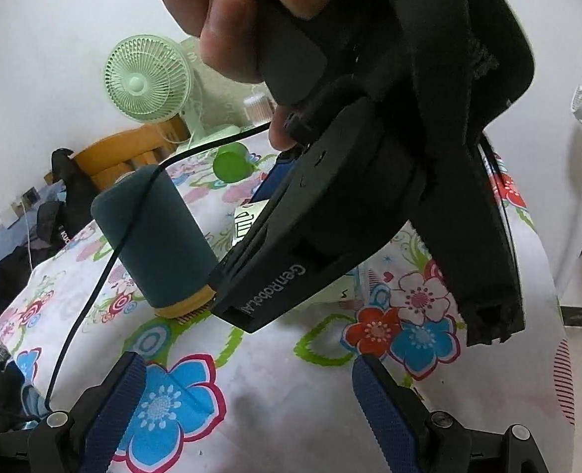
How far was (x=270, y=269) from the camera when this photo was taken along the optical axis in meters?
0.087

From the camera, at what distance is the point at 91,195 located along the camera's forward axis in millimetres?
986

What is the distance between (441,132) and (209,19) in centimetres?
7.3

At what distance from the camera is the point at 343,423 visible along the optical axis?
0.128m

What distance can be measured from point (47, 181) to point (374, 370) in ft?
5.457

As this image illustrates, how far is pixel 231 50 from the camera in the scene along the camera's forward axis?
8.2cm

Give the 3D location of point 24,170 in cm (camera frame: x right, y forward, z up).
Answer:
(-130.1, 107.6, 39.2)

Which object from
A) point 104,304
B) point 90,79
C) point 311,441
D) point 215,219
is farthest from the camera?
point 90,79

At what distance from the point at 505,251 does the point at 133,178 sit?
198 millimetres

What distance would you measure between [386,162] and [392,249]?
172 millimetres

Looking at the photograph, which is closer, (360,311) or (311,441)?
(311,441)

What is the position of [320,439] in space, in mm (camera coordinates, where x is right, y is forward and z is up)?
(17, 123, -96)

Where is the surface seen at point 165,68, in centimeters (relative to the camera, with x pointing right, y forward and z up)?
(-23.6, 51.4, 34.9)

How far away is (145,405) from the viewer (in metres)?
0.159

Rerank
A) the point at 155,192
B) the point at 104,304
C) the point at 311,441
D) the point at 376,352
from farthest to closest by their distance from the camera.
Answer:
the point at 104,304, the point at 155,192, the point at 376,352, the point at 311,441

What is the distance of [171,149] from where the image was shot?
84.2 centimetres

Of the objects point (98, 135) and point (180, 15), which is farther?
point (98, 135)

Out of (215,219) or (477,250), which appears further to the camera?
(215,219)

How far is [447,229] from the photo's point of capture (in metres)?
0.072

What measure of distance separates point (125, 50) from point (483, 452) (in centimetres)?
74.6

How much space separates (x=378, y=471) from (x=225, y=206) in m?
0.325

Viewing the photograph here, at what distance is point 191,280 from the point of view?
0.211m

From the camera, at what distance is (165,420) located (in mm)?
148
